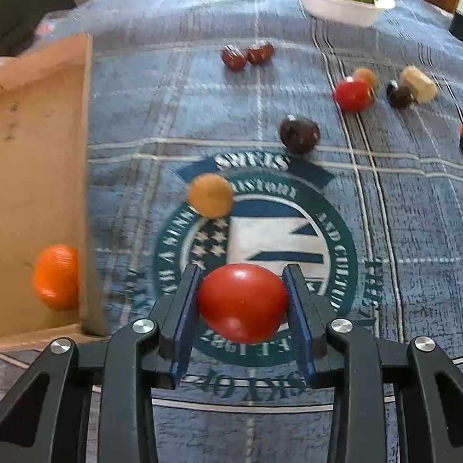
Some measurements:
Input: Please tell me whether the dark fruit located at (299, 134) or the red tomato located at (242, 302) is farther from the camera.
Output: The dark fruit.
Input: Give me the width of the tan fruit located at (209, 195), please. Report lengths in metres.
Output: Approximately 0.027 m.
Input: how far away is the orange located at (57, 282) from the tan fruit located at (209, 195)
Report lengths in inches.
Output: Approximately 3.7 in.
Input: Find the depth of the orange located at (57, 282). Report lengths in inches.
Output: Approximately 4.5 in.
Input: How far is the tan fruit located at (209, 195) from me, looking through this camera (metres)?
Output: Approximately 0.155 m.
